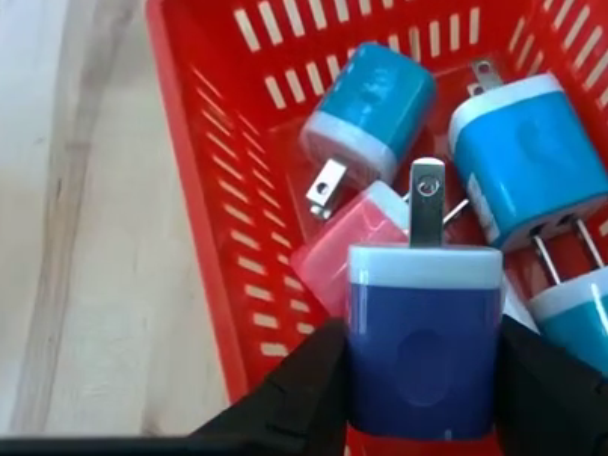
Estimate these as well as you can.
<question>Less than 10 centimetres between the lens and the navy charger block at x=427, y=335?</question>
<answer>yes</answer>
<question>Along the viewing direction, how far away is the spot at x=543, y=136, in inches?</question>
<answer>4.6 inches</answer>
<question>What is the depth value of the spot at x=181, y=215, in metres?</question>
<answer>0.175 metres</answer>
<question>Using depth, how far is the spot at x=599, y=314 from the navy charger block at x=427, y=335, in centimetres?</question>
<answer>5.4 centimetres</answer>
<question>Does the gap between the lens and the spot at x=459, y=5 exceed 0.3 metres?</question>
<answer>no</answer>
